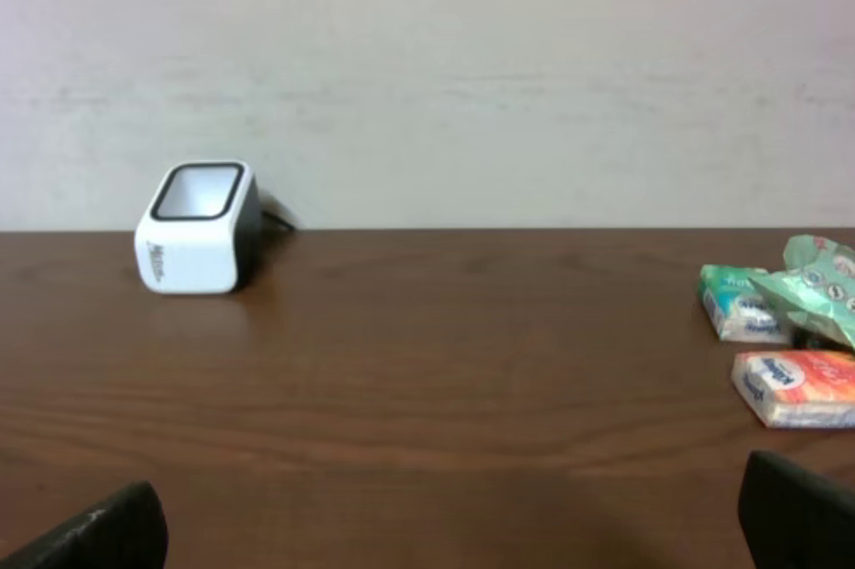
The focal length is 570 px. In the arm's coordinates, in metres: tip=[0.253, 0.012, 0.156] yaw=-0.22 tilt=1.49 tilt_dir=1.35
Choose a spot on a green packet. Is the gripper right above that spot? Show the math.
Green packet: at (833, 281)
Going straight down, the gripper lands: below the picture
Error right in the picture ≈ 0.260 m
Error up in the picture ≈ 0.269 m
Picture right, in the arm's axes = (cos(yaw), sin(yaw)) = (cos(-0.22), sin(-0.22)) = (0.976, -0.218)
Picture up, in the arm's axes = (-sin(yaw), cos(yaw)) = (0.218, 0.976)
Move = error right * picture right + error up * picture up = 0.260 * (0.976, -0.218) + 0.269 * (0.218, 0.976) = (0.312, 0.206) m
Target = tip + move = (0.253, 0.012) + (0.312, 0.206) = (0.565, 0.218) m
Distance to move = sqrt(0.312^2 + 0.206^2) = 0.374 m
Lined up (within 0.02 m)? 0.374 >= 0.02, so no
